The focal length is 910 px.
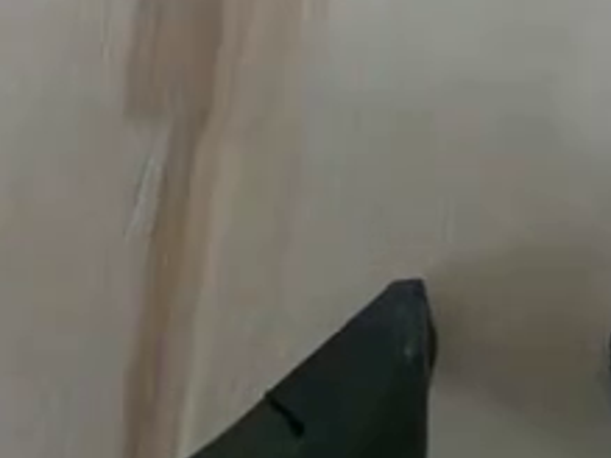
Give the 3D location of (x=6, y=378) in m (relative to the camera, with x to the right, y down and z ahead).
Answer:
(-0.034, 0.017, 0.112)

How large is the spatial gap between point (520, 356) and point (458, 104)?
0.030 metres

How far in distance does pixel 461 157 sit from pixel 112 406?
0.050 m

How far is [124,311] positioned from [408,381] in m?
0.040

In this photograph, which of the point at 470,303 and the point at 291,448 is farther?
the point at 470,303

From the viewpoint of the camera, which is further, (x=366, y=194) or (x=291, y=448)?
(x=366, y=194)

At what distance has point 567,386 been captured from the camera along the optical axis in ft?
0.334

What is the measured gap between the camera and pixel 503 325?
103 mm

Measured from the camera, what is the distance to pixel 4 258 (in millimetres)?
111

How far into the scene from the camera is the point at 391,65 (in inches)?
4.06

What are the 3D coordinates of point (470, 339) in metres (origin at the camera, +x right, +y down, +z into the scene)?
(0.019, 0.013, 0.103)

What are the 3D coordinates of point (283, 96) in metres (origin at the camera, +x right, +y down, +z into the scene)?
(-0.002, -0.015, 0.105)

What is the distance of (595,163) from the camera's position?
100 millimetres

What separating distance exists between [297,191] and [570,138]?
0.105 ft

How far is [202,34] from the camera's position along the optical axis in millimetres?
106

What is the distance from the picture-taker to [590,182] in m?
0.100

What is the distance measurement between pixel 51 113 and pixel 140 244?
0.018 meters

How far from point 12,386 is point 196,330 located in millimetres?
23

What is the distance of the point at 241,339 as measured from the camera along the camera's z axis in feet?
0.353

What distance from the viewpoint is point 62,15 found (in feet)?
0.357
